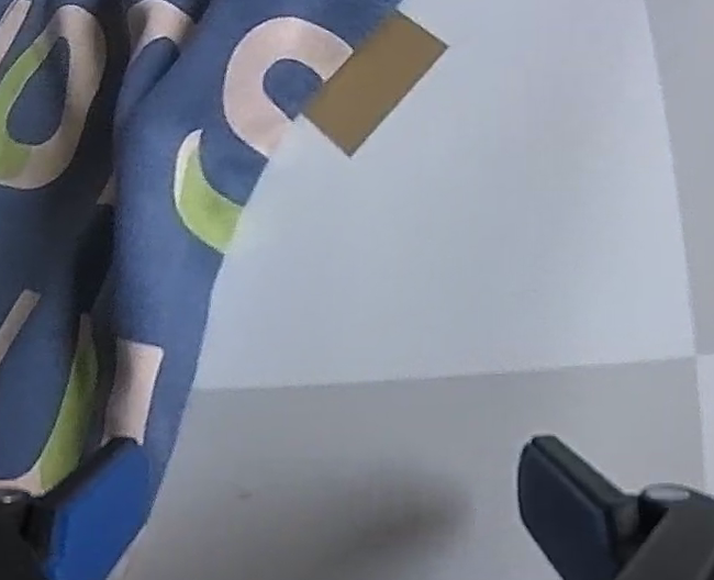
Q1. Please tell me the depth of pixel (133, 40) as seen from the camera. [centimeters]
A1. 25.0 cm.

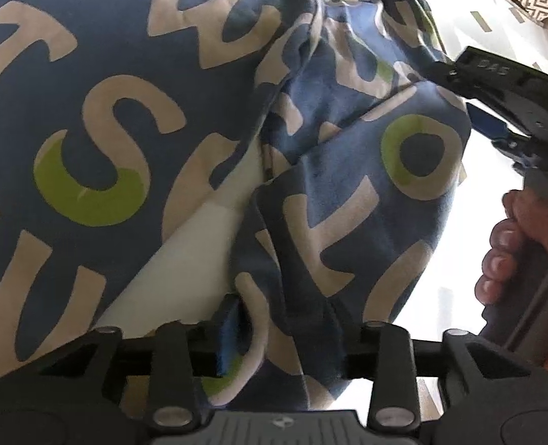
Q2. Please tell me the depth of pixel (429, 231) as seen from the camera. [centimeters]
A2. 20.1 cm.

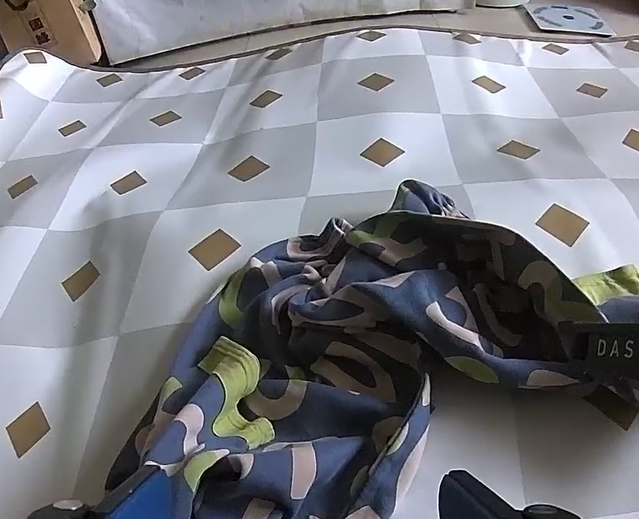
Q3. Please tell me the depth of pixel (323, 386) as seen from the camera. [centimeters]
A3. 38.3 cm.

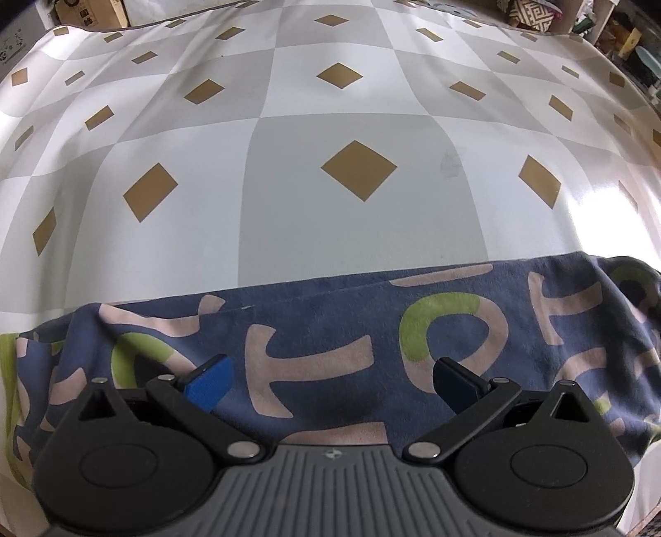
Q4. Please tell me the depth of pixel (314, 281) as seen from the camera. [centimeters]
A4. 19.0 cm.

